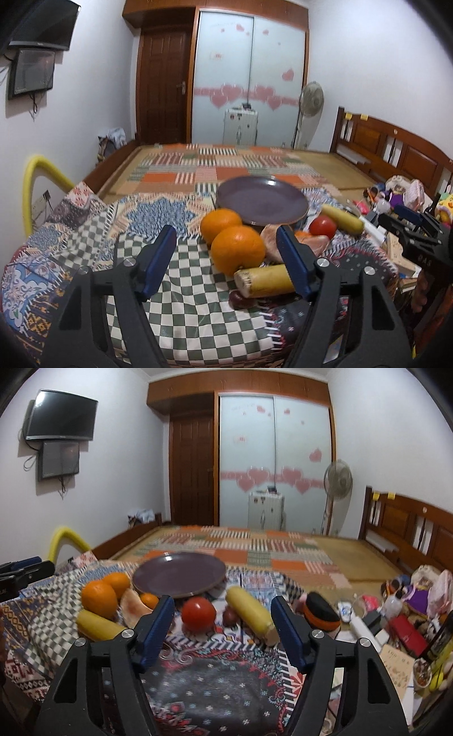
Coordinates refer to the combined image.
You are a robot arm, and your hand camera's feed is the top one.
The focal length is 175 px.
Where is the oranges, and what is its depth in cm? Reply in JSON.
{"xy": [238, 250], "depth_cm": 18.1}
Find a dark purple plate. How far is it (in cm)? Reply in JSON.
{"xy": [261, 202], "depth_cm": 35.9}
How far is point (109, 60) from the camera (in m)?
1.316
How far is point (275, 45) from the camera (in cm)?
168.1
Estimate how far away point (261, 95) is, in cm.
200.8
